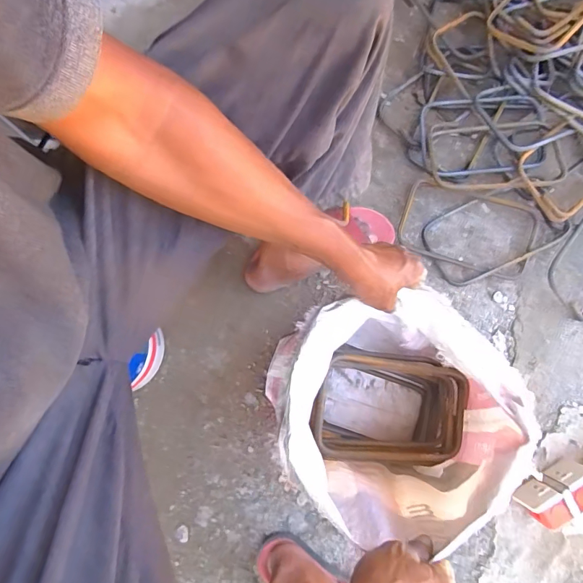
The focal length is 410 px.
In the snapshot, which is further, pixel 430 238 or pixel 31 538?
pixel 430 238

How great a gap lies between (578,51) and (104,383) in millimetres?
993

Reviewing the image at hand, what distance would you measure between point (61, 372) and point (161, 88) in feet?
0.720

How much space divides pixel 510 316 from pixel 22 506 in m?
0.798

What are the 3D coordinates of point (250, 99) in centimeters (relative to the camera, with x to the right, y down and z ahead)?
(-3.3, -15.5, 33.2)

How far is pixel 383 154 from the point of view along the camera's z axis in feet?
2.836

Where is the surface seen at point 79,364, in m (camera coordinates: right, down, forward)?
(-0.184, 0.064, 0.353)

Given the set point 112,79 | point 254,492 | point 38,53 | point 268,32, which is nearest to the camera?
point 38,53

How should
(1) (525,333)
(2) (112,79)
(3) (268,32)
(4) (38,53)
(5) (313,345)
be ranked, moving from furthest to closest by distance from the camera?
(1) (525,333)
(5) (313,345)
(3) (268,32)
(2) (112,79)
(4) (38,53)

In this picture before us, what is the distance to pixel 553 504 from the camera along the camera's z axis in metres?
0.639

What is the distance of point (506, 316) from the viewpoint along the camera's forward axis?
789mm

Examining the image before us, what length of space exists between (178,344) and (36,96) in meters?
0.562

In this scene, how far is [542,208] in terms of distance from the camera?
753 millimetres

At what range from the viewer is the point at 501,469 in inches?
16.29

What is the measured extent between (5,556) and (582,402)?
34.35 inches

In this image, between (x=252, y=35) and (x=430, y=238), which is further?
(x=430, y=238)

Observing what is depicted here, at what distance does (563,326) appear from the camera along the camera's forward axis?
2.563 feet

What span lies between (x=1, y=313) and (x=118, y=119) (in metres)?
0.148

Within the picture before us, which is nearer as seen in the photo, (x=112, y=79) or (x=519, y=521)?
(x=112, y=79)

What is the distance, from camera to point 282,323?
0.757 m

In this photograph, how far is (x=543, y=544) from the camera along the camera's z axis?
2.235ft

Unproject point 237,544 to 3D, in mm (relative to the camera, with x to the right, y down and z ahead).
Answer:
(-93, 434, 692)

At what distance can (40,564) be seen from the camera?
0.968 ft
